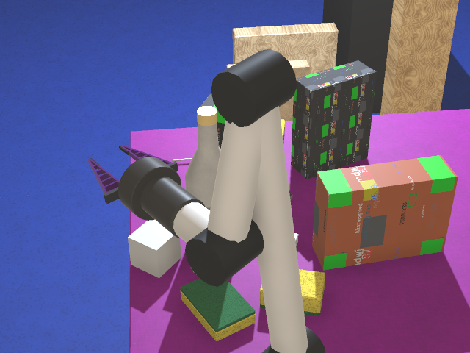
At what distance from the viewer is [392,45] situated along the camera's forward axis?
3061mm

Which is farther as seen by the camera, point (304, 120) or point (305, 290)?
point (304, 120)

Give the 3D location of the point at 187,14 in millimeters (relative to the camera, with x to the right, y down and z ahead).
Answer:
(-271, -925, 4344)

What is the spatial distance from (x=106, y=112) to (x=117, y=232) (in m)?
0.87

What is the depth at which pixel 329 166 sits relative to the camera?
150.3 centimetres

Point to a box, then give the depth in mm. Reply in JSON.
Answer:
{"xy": [382, 211], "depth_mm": 1229}

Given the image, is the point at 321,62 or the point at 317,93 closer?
the point at 317,93

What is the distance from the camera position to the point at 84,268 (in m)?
2.62

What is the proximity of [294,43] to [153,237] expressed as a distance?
7.546 ft

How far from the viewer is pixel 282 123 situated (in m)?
1.60

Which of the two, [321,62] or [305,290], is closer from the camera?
[305,290]

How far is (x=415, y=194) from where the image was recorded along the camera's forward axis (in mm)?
1223

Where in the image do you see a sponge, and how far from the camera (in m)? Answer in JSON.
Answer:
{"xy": [217, 307], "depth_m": 1.174}

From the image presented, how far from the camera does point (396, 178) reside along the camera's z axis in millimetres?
1219

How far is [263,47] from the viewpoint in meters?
3.41

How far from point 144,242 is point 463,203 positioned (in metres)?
0.61

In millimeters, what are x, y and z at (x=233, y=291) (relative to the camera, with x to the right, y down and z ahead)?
(-3, 182, 1202)

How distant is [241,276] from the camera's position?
49.93 inches

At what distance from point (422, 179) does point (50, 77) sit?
2844 millimetres
